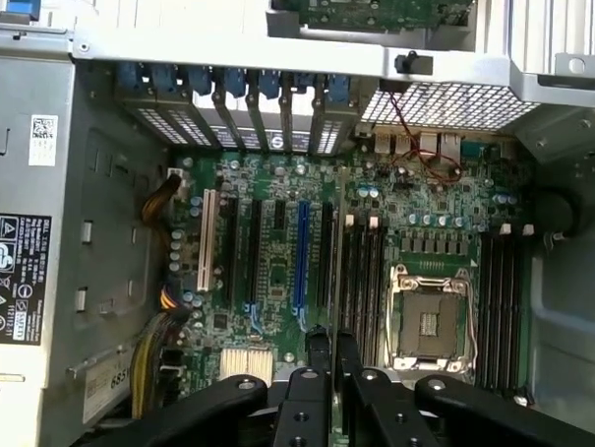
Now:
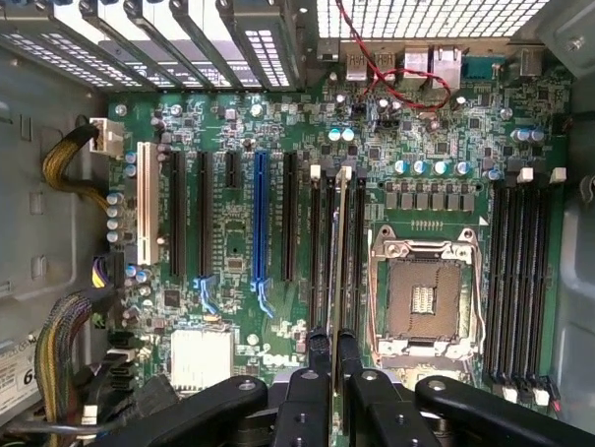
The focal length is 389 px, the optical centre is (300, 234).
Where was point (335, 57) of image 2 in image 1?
[369, 135]
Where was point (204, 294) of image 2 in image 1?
[253, 317]
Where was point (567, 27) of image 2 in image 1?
[536, 131]
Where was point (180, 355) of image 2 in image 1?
[227, 371]
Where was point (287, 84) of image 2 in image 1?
[329, 151]
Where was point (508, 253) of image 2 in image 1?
[493, 288]
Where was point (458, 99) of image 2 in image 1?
[456, 171]
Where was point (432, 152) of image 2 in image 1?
[435, 208]
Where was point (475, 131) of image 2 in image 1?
[467, 194]
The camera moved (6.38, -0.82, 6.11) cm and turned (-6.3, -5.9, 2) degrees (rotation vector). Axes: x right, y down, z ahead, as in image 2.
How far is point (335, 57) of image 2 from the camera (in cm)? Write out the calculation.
Same point in image 1: (369, 135)
Lens distortion: small
Corrected for the turn = (369, 135) rotated by (6.3, 5.9, -2) degrees = (410, 82)
Shift in x = 410 − 335 = 75 px
Pixels from centre = 410 − 300 = 110 px
Depth = (focal length × move right − pixels from centre × move ahead) / shift = (389 × 6.38 − 110 × 6.11) / 75 = (2481.82 − 672.1) / 75 = 1809.72 / 75 = 24.1 cm
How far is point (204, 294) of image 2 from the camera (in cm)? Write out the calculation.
Same point in image 1: (253, 317)
Lens distortion: small
Corrected for the turn = (253, 317) rotated by (6.3, 5.9, -2) degrees = (296, 274)
Shift in x = 296 − 204 = 92 px
Pixels from centre = 296 − 300 = -4 px
Depth = (focal length × move right − pixels from centre × move ahead) / shift = (389 × 6.38 − (-4) × 6.11) / 92 = (2481.82 − (-24.44)) / 92 = 2506.26 / 92 = 27.2 cm
